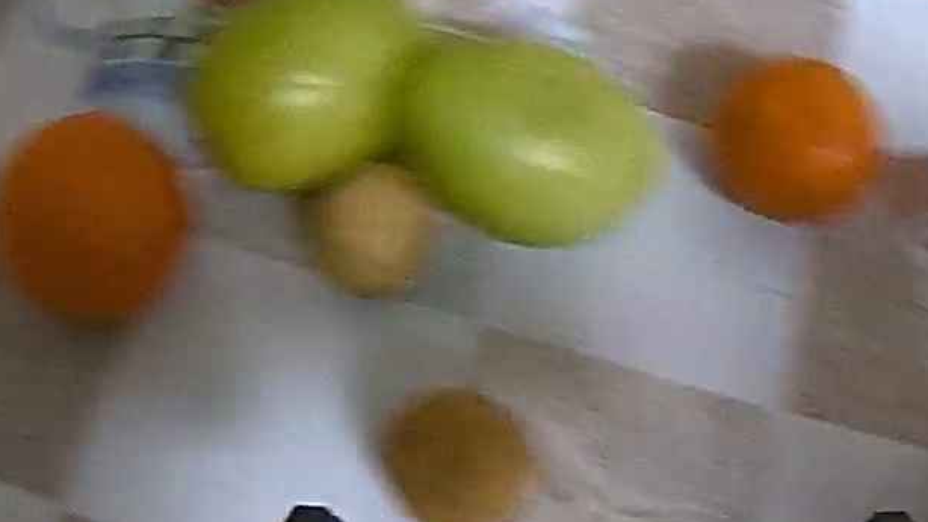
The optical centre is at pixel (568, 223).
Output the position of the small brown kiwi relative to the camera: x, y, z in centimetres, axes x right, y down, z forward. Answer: (-2.2, 3.1, 15.3)
